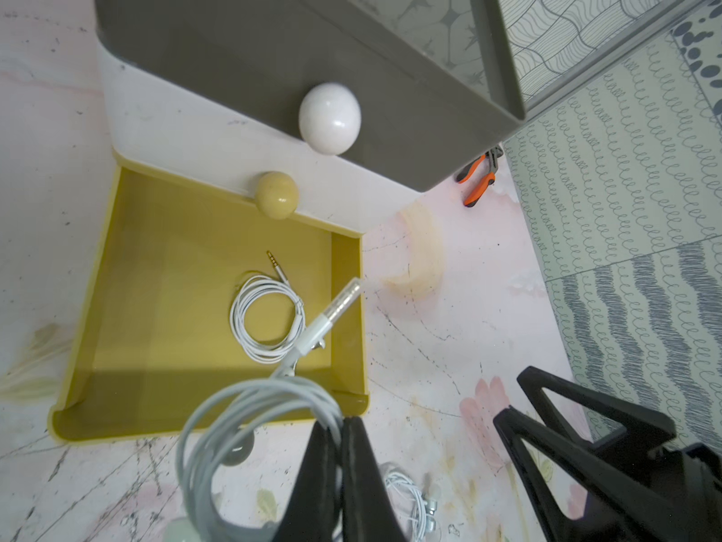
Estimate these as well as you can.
Query: Camera distance of the spot at pixel (140, 103)? Reply in plain English.
Result: The spot at pixel (140, 103) sits about 5.5 in away.
Query: So is the spot at pixel (150, 275) further from the camera than 5 in, would you say?
Result: yep
Query: How much farther into the scene does the spot at pixel (264, 255) lie than the spot at pixel (371, 481)? Reply in plain English.
Result: 8.6 in, approximately.
Query: nearer the camera? the spot at pixel (152, 119) or the spot at pixel (247, 521)
Reply in plain English.
Result: The spot at pixel (152, 119) is nearer.
Query: How far into the scene is the spot at pixel (145, 516), counting from the camera? Reply in plain English.
Result: The depth is 7.7 in.
